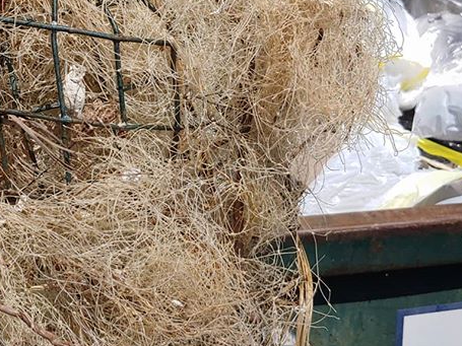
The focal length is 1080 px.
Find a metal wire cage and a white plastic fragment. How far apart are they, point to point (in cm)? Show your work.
Metal wire cage: pixel (54, 38), depth ≈ 69.4 cm
White plastic fragment: pixel (75, 89), depth ≈ 71.2 cm
Gap across the image ≈ 3.5 cm
Depth gap = 71.2 - 69.4 = 1.8 cm
Distance = √(gap across the image² + depth gap²) = √(3.5² + 1.8²) = 3.9 cm
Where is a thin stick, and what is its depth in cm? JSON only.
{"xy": [9, 314], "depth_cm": 71.6}
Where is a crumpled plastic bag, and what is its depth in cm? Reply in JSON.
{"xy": [381, 176], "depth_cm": 104.8}
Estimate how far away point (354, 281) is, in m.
0.913
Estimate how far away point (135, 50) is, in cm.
71.6
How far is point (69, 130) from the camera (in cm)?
72.0
